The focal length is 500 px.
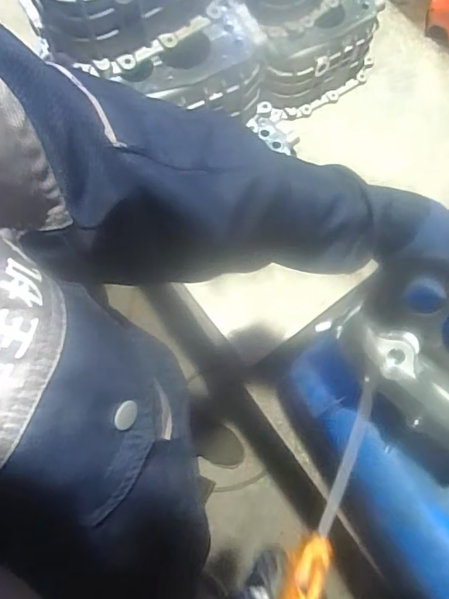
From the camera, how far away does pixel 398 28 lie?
119.1cm

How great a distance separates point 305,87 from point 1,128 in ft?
3.16

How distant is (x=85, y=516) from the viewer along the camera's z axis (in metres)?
0.23

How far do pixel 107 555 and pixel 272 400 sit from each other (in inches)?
27.09

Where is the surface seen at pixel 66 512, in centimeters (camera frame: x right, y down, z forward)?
(-6.8, 9.3, 22.2)

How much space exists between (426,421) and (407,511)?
6.59 inches

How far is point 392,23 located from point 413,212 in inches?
38.75

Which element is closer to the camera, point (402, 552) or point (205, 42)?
point (402, 552)

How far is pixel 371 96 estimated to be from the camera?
114.3 centimetres

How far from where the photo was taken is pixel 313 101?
108.8cm

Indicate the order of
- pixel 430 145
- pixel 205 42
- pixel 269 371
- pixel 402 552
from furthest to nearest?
pixel 430 145, pixel 269 371, pixel 205 42, pixel 402 552

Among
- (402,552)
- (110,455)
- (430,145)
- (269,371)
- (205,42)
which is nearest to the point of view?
(110,455)

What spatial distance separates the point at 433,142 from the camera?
1.10 meters

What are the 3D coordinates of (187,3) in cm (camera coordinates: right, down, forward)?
(-5.2, -44.1, 73.3)

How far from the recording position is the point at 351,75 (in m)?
1.10

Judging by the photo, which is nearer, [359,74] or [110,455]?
[110,455]

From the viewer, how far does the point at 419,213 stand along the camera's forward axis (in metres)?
0.45

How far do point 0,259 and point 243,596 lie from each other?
0.971 ft

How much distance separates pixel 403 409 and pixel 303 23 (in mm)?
776

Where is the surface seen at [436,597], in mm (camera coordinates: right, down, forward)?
(277, 387, 644)

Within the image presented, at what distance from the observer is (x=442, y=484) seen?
653 millimetres

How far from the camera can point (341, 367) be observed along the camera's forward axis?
2.208ft
